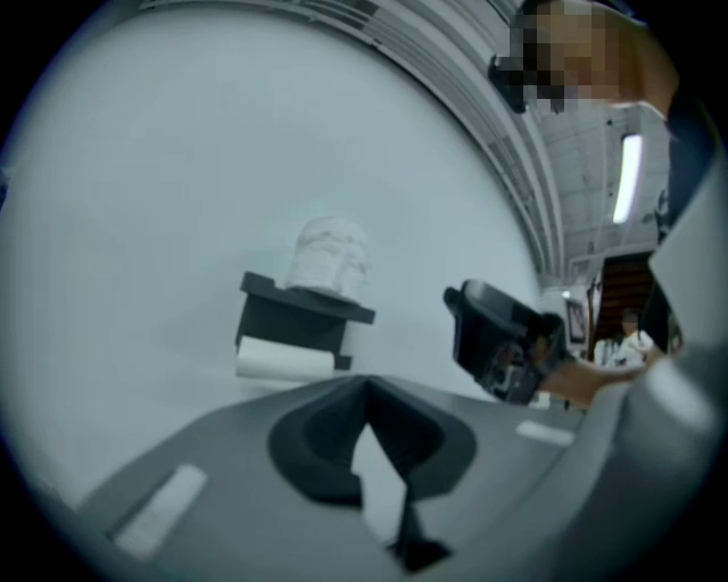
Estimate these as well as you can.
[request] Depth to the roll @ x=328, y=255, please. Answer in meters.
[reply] approximately 0.183 meters
